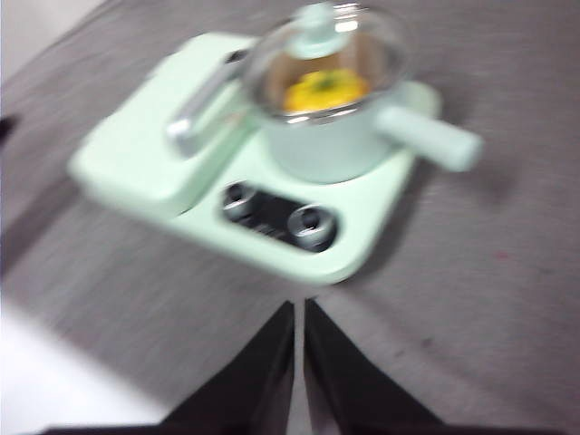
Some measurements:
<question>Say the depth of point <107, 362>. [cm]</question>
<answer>40.7 cm</answer>
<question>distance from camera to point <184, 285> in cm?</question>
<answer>43.9 cm</answer>
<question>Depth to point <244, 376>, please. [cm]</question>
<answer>8.0 cm</answer>
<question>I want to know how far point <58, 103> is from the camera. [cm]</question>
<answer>70.5 cm</answer>
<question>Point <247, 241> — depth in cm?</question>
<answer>38.7 cm</answer>
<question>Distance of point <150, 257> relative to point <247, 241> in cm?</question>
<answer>14.9 cm</answer>
